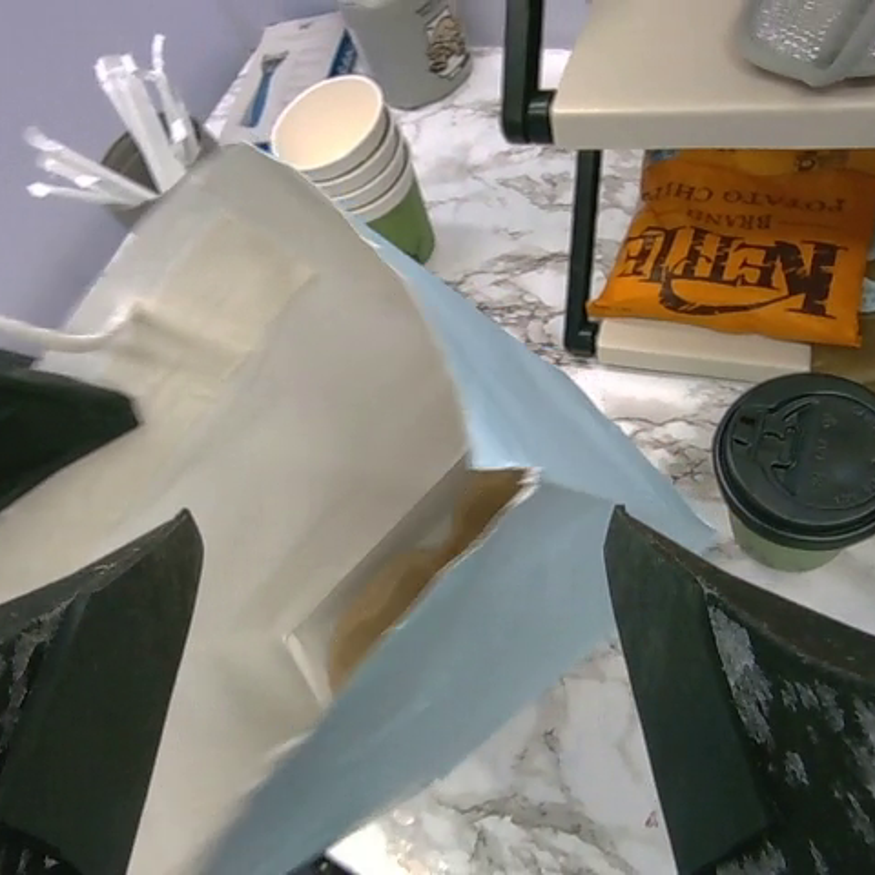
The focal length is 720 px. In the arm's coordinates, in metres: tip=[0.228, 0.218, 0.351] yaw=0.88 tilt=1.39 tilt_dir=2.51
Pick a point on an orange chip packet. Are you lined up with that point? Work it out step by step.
Orange chip packet: at (746, 241)
Spot straight below the gripper: (599, 731)
Error right in the picture ≈ 0.140 m
Error up in the picture ≈ 0.284 m
Picture right, in the arm's axes = (cos(yaw), sin(yaw)) = (cos(0.88), sin(0.88)) = (0.637, 0.771)
Picture up, in the arm's axes = (-sin(yaw), cos(yaw)) = (-0.771, 0.637)
Move = error right · picture right + error up · picture up = 0.140 · (0.637, 0.771) + 0.284 · (-0.771, 0.637) = (-0.130, 0.289) m
Goal = tip + move = (0.228, 0.218) + (-0.130, 0.289) = (0.098, 0.507) m
Length of the move = √((-0.130)² + 0.289²) = 0.317 m
Lined up (within 0.02 m)? 0.317 ≥ 0.02, so no
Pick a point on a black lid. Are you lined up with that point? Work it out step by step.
Black lid: at (812, 451)
Spot straight below the gripper: (599, 731)
Error right in the picture ≈ 0.129 m
Error up in the picture ≈ 0.106 m
Picture right, in the arm's axes = (cos(yaw), sin(yaw)) = (cos(0.88), sin(0.88)) = (0.637, 0.771)
Picture up, in the arm's axes = (-sin(yaw), cos(yaw)) = (-0.771, 0.637)
Move = error right · picture right + error up · picture up = 0.129 · (0.637, 0.771) + 0.106 · (-0.771, 0.637) = (0.000, 0.167) m
Goal = tip + move = (0.228, 0.218) + (0.000, 0.167) = (0.228, 0.385) m
Length of the move = √(0.000² + 0.167²) = 0.167 m
Lined up (within 0.02 m)? 0.167 ≥ 0.02, so no
